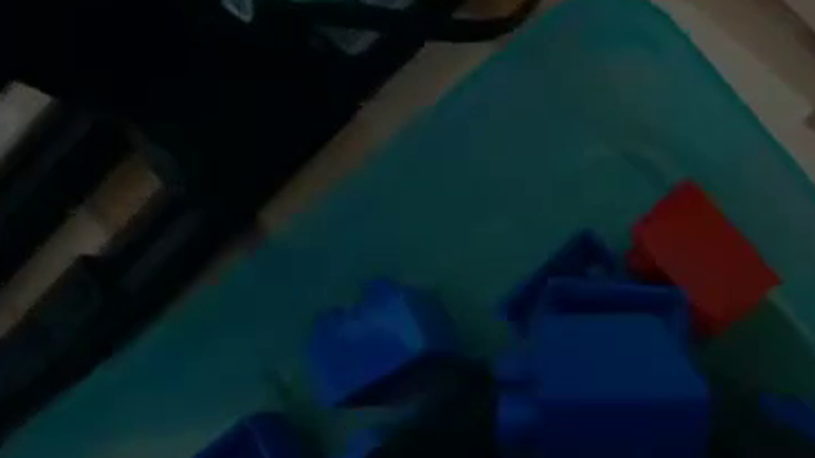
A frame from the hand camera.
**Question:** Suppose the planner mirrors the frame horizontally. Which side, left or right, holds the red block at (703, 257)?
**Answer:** left

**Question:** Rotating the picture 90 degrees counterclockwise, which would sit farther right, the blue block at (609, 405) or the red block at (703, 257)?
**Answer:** the blue block

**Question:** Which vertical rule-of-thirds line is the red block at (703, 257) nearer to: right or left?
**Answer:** right

